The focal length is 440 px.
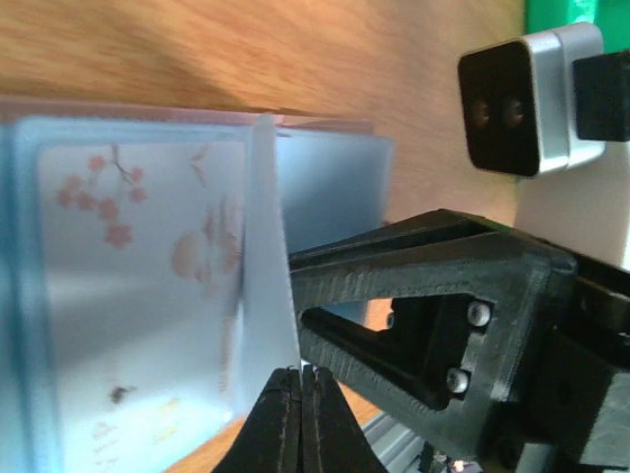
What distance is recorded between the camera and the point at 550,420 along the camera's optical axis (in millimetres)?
115

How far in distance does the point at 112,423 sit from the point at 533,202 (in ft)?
0.474

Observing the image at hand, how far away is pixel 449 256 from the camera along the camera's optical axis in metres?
0.121

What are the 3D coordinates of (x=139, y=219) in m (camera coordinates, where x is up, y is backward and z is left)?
(0.004, -0.100, 0.041)

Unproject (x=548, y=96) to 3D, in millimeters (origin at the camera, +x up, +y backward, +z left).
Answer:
(38, -120, -63)

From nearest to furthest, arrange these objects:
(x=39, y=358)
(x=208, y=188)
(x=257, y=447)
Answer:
(x=257, y=447) → (x=39, y=358) → (x=208, y=188)

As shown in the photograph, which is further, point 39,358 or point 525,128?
point 525,128

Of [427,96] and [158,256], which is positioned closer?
[158,256]

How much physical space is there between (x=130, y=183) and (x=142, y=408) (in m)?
0.061

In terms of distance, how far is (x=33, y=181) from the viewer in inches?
3.20

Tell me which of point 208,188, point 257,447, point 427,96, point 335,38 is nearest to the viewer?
point 257,447

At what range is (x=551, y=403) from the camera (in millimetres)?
116

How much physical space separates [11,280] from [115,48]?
0.171ft

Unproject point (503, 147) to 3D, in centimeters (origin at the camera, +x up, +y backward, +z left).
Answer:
(2.8, -13.8, -5.9)

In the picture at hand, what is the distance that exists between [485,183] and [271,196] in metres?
0.266

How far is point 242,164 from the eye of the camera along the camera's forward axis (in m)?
0.120

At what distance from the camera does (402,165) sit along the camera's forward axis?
219mm

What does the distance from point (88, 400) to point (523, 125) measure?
0.447 ft

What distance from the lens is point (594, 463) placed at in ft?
0.351

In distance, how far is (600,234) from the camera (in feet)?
0.424

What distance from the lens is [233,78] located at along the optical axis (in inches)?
4.72

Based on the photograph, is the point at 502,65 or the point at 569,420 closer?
the point at 569,420

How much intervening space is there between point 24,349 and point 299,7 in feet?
0.388
